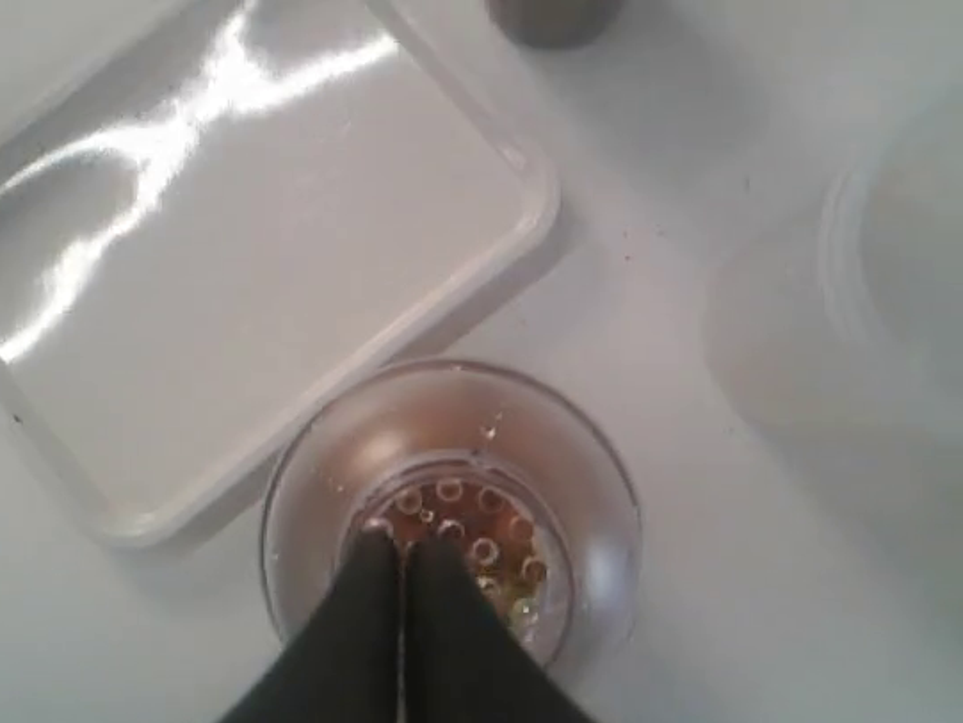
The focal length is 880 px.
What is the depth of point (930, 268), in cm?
35.1
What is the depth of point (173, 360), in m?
0.362
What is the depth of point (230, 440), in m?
0.357
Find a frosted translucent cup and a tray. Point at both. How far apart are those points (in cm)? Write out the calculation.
Frosted translucent cup: at (892, 287), depth ≈ 35.1 cm
Tray: at (235, 250), depth ≈ 36.5 cm
Gap across the image ≈ 26.4 cm
Depth gap = 36.5 − 35.1 = 1.4 cm
Straight-line distance = √(gap across the image² + depth gap²) = √(26.4² + 1.4²) = 26.4 cm
